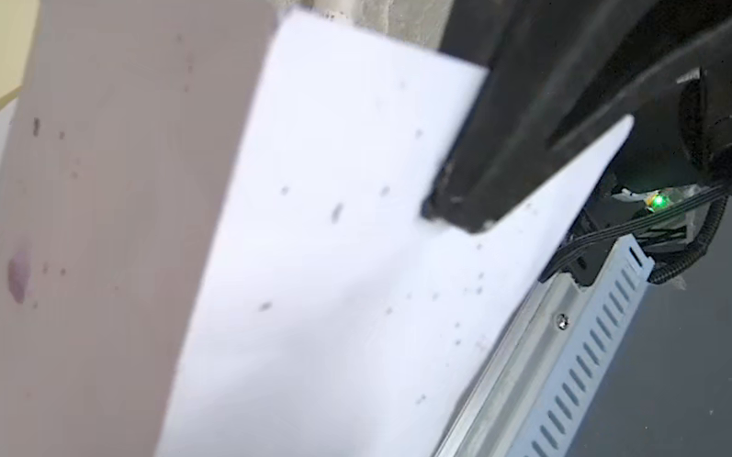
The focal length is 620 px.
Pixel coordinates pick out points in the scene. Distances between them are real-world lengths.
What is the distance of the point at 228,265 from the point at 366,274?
26 mm

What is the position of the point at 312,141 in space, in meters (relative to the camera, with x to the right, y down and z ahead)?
(-0.006, -0.008, 0.066)

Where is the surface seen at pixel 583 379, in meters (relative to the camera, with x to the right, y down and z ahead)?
(0.138, 0.094, 0.448)

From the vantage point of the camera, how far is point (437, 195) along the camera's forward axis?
0.086m

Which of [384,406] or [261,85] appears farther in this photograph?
[384,406]

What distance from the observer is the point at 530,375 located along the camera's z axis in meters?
0.420

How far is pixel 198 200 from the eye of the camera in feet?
0.210

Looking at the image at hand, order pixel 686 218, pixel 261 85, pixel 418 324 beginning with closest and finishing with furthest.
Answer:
pixel 261 85
pixel 418 324
pixel 686 218

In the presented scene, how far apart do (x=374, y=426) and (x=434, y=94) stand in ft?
0.219

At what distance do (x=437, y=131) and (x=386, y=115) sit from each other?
11mm

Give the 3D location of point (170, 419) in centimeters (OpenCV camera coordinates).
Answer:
(-2.4, 2.2, 7.2)

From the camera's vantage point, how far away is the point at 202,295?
66 millimetres

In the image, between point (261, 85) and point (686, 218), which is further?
point (686, 218)

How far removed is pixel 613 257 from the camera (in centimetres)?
47.7

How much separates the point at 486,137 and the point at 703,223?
0.501 meters

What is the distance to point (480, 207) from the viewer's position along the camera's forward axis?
9.0 centimetres

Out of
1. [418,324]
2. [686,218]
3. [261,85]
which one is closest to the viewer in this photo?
[261,85]

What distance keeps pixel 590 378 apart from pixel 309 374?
15.75 inches

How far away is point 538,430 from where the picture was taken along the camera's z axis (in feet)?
1.368

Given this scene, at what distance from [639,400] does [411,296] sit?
43.1cm

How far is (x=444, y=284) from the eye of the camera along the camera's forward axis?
109 millimetres

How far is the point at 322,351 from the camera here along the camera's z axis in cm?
9.0
